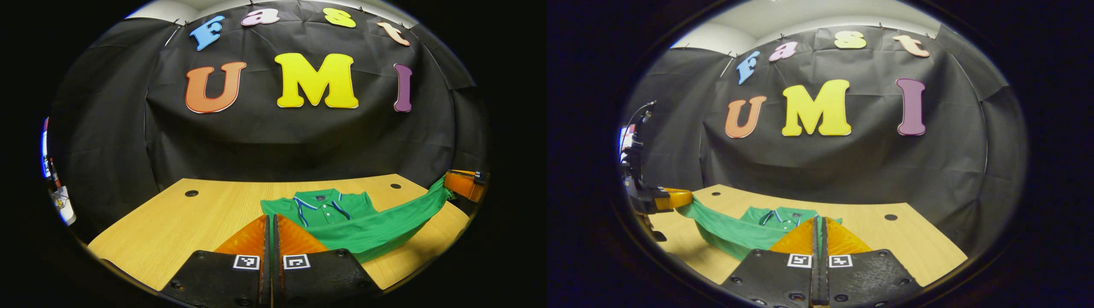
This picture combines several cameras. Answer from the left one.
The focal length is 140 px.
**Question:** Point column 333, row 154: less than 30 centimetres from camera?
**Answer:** No.

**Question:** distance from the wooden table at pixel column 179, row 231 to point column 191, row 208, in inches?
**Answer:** About 4.5 inches, straight-line.

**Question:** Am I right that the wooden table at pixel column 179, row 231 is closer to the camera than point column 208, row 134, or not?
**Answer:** Yes.

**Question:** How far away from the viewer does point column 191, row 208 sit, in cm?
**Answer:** About 34.2 centimetres.

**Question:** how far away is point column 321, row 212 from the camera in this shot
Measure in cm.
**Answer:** I'd say 31.5 centimetres.

